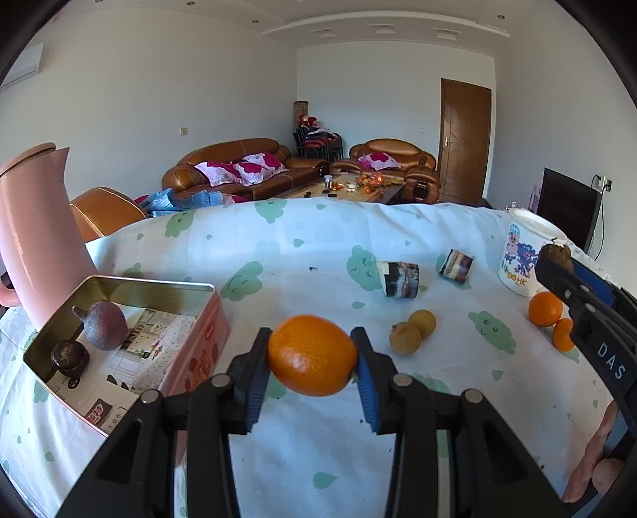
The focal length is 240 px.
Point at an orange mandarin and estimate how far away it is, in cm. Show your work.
Location: (313, 355)
Edge pixels: (268, 338), (353, 372)
Size in pixels = √((353 − 268)² + (372 − 338)²) = 92 px
Actual size ≈ 3.8 cm
Distance from the camera = focal length × actual size / size in pixels = 240 × 3.8 / 92 = 9.9 cm
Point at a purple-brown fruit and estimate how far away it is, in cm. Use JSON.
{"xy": [106, 325], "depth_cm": 16.0}
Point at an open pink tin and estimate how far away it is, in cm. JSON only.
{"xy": [199, 339], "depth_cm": 15.7}
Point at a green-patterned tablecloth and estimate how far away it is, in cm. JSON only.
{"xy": [279, 247], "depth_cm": 30.4}
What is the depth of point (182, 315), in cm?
22.7
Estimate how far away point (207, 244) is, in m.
0.30
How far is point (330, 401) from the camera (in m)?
0.15
